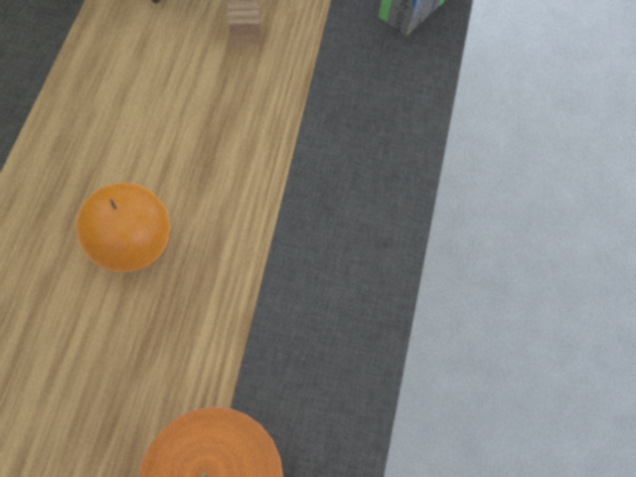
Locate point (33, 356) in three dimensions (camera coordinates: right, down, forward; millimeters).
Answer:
(-196, 81, 423)

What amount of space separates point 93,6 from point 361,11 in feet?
0.81

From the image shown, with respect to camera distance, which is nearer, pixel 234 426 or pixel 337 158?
pixel 234 426

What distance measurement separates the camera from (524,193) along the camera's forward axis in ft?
5.08

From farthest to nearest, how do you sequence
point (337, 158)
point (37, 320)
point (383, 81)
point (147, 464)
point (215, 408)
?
point (383, 81) → point (337, 158) → point (37, 320) → point (215, 408) → point (147, 464)

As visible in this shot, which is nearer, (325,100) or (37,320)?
(37,320)

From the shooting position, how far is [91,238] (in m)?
0.41

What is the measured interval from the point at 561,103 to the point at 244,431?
1.58 metres

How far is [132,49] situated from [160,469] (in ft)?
1.21

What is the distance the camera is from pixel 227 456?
1.092 feet

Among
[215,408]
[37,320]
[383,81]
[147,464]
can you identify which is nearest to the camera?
[147,464]

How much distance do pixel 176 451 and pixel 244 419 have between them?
0.143 ft

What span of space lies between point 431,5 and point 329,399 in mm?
377

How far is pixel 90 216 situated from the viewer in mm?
411

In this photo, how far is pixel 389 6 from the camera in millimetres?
563

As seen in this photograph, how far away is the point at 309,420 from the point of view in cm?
41.8

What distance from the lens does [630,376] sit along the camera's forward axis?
4.471 ft

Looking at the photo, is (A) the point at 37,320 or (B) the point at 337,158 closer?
(A) the point at 37,320

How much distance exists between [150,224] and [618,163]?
1.51 meters

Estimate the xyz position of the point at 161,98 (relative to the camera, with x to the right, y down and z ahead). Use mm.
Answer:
(-134, -119, 523)

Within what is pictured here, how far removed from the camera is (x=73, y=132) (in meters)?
0.50

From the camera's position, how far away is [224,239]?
471mm

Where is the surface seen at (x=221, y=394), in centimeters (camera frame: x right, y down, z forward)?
(-6.7, 10.7, 42.1)
